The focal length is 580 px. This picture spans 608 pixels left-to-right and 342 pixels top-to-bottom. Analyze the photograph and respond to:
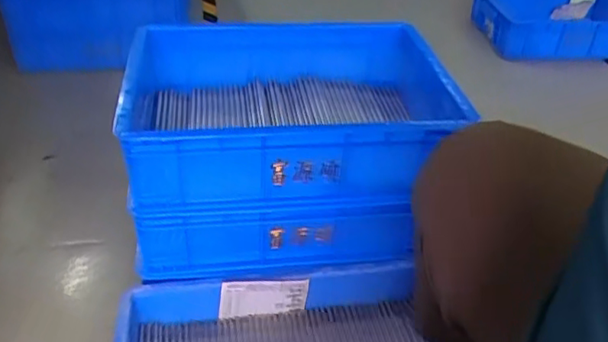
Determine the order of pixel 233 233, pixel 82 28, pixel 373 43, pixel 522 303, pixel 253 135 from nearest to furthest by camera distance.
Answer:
pixel 522 303, pixel 253 135, pixel 233 233, pixel 373 43, pixel 82 28

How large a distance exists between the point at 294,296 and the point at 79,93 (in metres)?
0.731

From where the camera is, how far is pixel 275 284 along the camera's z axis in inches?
27.51

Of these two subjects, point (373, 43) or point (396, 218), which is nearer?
point (396, 218)

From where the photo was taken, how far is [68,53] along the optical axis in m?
1.169

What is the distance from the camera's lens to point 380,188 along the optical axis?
2.211 feet

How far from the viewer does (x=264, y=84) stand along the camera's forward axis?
82.7 centimetres

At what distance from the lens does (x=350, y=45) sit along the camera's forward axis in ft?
2.622

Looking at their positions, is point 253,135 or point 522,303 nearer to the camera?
point 522,303

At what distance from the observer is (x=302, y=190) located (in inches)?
26.27

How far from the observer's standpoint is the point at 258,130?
0.596 meters

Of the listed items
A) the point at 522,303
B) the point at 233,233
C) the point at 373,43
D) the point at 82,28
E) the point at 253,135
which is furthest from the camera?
the point at 82,28

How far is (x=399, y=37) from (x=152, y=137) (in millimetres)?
367

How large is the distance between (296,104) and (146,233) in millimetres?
300

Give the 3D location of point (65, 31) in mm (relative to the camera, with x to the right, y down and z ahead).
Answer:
(-472, -275, 1142)

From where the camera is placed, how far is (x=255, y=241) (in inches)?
27.90

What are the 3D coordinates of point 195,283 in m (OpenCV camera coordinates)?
(-0.130, 0.135, 0.693)

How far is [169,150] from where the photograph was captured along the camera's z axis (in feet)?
1.955

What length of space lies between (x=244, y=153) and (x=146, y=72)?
242 millimetres

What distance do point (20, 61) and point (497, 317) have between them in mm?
1072

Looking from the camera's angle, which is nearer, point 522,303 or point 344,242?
point 522,303

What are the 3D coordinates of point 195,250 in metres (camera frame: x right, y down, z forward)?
(-0.131, 0.095, 0.696)

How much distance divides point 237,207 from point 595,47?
1236 millimetres
